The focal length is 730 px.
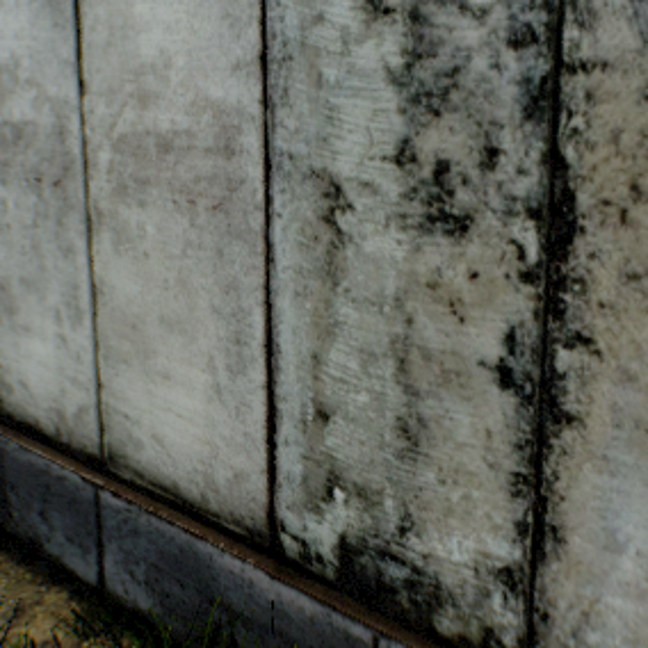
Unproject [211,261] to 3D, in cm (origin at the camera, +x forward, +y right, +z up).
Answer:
(325, -45, 28)

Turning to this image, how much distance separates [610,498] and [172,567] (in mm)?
2370

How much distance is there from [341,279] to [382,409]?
50cm

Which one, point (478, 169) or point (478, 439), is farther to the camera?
point (478, 439)

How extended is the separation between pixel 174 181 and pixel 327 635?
6.50ft

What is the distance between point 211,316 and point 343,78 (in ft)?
4.14

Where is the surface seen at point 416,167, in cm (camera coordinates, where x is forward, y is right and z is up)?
(240, 31, 53)

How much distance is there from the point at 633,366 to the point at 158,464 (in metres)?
2.51

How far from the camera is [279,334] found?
3.06 m

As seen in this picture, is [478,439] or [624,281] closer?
[624,281]

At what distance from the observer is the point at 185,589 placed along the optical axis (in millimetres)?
3852

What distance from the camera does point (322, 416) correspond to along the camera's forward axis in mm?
2992

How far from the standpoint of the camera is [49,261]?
415 centimetres

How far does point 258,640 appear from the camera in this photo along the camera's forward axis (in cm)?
354

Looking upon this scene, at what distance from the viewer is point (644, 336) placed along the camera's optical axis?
1.98 metres

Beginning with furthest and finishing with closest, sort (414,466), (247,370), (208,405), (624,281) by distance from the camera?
(208,405), (247,370), (414,466), (624,281)

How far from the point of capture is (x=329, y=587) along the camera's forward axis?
319cm

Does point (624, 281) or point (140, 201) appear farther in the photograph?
point (140, 201)

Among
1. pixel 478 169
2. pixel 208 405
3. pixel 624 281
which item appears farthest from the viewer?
pixel 208 405

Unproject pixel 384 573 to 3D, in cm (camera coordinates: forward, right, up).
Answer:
(296, 26, -94)

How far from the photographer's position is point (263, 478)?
10.9ft

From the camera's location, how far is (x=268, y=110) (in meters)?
2.82

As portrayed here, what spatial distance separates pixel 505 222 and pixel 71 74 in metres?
2.41
